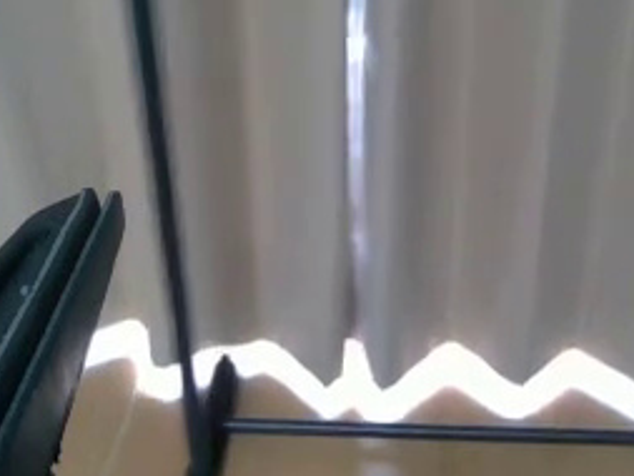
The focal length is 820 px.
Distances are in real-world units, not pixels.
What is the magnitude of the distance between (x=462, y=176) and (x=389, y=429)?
342 mm

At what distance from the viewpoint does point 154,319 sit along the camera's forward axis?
3.649 ft

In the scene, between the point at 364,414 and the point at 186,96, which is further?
the point at 364,414

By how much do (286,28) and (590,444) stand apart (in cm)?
64.0

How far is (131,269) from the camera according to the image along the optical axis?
109.5 cm

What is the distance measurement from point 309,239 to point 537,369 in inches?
14.14

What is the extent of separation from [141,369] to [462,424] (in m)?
0.451

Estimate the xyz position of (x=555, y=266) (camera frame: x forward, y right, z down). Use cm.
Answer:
(98.9, 29.5, 3.6)

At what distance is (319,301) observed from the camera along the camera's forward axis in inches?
41.50

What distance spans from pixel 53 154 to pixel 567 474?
0.749 m

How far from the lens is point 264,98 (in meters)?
0.929

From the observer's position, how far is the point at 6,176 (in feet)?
3.408

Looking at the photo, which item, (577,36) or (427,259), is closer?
(577,36)

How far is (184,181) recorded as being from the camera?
3.179ft

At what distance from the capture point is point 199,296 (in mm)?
1065

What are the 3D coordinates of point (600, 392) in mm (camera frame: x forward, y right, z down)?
(1071, 383, 209)

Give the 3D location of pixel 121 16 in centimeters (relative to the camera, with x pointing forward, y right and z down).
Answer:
(87.7, -20.8, -23.7)

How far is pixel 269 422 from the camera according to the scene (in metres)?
1.056

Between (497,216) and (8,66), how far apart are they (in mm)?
597

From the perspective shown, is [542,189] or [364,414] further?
[364,414]

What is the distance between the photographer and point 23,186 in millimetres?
1040
